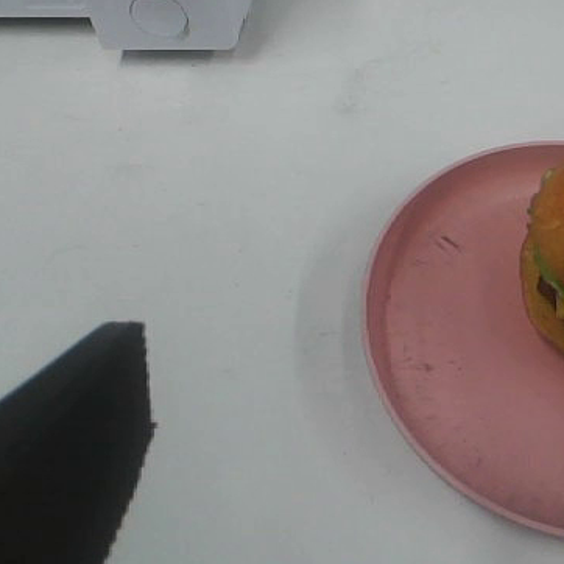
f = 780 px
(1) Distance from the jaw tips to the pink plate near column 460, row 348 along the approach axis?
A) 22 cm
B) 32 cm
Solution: A)
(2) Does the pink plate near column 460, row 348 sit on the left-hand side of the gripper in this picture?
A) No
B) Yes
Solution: A)
